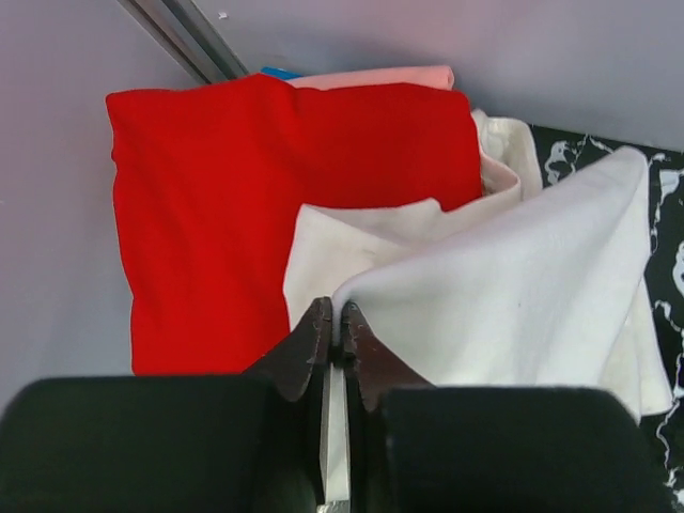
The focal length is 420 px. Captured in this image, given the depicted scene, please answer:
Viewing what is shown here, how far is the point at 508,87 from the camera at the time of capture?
0.304 metres

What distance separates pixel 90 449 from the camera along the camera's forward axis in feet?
0.101

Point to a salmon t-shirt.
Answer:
(374, 77)

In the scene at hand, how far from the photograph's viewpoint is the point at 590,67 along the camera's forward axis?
0.842ft

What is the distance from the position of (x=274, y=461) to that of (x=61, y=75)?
30.1cm

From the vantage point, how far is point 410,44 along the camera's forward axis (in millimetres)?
288

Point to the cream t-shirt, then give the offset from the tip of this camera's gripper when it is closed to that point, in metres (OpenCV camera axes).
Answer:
(513, 278), offset (0.078, -0.011, 0.038)

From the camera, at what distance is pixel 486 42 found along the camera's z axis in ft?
0.862

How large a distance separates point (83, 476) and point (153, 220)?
264mm

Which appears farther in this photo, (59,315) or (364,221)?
(59,315)

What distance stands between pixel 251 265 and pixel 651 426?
0.298 m

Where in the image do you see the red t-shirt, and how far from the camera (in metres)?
(214, 192), 0.261 metres

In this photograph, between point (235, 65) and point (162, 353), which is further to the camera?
point (235, 65)

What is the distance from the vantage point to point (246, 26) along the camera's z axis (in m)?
0.327

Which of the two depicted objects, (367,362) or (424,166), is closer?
(367,362)

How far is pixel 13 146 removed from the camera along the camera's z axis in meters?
0.239

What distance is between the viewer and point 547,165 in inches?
13.19

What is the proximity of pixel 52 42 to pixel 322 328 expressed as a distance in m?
0.259

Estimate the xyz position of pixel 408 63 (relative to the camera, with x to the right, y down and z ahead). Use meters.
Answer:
(0.049, -0.148, 0.311)

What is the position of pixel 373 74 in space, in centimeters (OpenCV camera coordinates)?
(2.1, -12.9, 28.7)
